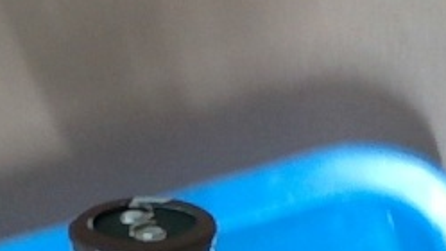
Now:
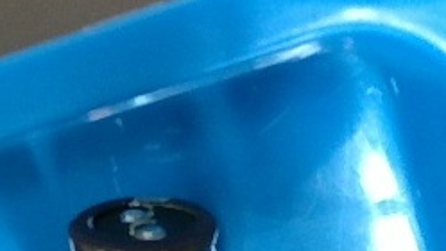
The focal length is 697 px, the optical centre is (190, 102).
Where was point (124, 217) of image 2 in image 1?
on the gripper
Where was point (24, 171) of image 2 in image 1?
out of view
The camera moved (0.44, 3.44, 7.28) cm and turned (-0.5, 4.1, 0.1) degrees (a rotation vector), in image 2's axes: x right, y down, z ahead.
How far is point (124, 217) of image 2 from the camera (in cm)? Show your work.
In image 1: it moves with the camera, so can't triangulate
Depth ≈ 14.2 cm
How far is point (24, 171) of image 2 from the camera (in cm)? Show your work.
In image 1: out of view, so can't triangulate
Depth ≈ 16.3 cm
